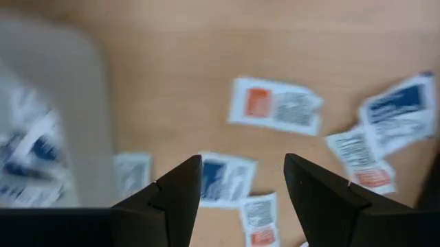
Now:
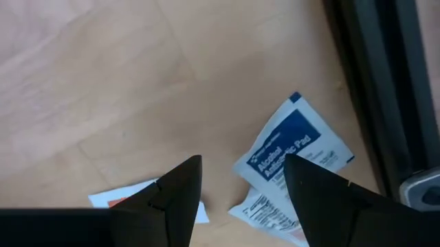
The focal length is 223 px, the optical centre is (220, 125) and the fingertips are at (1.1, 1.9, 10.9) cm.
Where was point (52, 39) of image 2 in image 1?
out of view
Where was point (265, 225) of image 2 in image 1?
[346, 158]
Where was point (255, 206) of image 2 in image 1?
[350, 140]
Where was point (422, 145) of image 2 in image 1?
out of view
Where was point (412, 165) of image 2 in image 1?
out of view
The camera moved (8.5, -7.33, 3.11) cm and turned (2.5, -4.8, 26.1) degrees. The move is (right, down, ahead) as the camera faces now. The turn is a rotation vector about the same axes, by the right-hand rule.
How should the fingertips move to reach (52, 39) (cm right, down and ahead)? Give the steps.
In image 1: out of view, so can't triangulate
Estimated depth: about 9.6 cm
Right of the camera: about -7.4 cm
Down from the camera: about -3.8 cm
Offset = (right, down, depth) - fingertips = (-7.4, -3.8, 9.6) - (1.1, 1.9, 10.9) = (-8.5, -5.7, -1.3) cm
Would closing now pinch that exact spot? no
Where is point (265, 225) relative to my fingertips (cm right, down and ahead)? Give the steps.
In image 1: (346, 158)
Lens distortion: small
Corrected for the turn = (346, 158) rotated by (-2.5, 4.8, -26.1) degrees = (376, 103)
Shift in y = 103 - 225 = -122 px
Pixels from centre = 103 - 125 = -22 px
Depth = (focal length * move down - pixels from centre * move ahead) / shift = (223 * (-7.33) - (-22) * 3.11) / (-122) = (-1634.59 - (-68.42)) / (-122) = -1566.17 / (-122) = 12.8 cm
Right of the camera = (x - centre x) * depth / focal length = (265 - 220) * 12.8 / 223 = 2.6 cm
Down from the camera = (y - centre y) * depth / focal length = (225 - 125) * 12.8 / 223 = 5.7 cm
Offset = (right, down, depth) - fingertips = (2.6, 5.7, 12.8) - (1.1, 1.9, 10.9) = (1.5, 3.8, 1.9) cm
Would closing now pinch that exact spot? no
